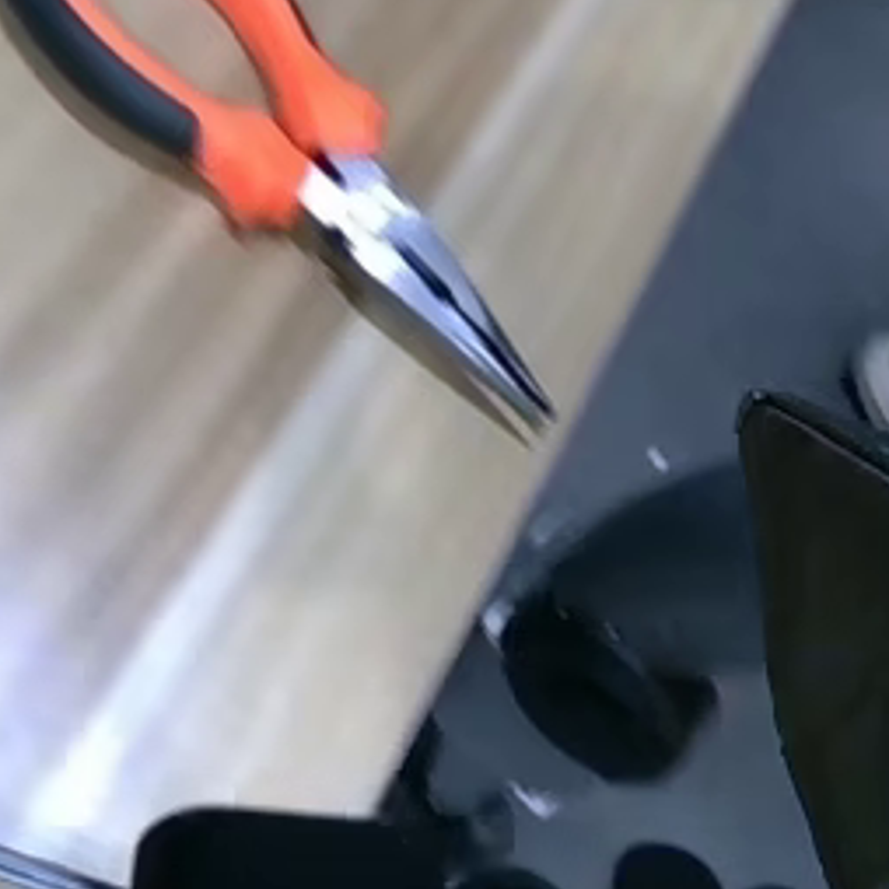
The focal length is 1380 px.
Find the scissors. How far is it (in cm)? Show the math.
Position in the image: (285, 166)
Endpoints: (233, 223), (367, 89)
Size in pixels = sqrt((367 - 233)^2 + (223 - 89)^2) = 190 px
Physical size: about 4.6 cm
Depth = focal length * physical size / size in pixels = 1380 * 4.6 / 190 = 33.4 cm
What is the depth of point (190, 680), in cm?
26.3
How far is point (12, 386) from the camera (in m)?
0.285
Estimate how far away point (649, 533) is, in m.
0.529
